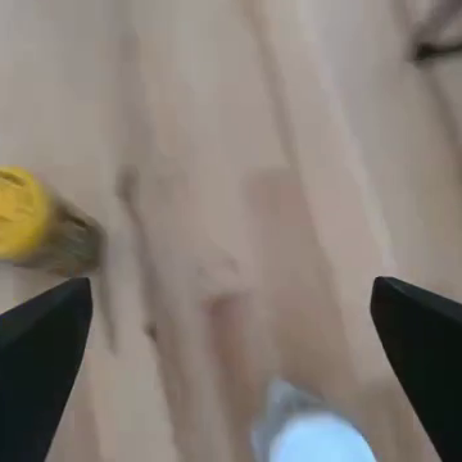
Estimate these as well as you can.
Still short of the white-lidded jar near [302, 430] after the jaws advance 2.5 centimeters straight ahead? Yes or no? Yes
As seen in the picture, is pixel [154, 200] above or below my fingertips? Above
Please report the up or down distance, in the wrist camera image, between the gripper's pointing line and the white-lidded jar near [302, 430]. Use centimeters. Down 8.9 centimeters
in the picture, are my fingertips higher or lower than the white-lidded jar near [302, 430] Higher
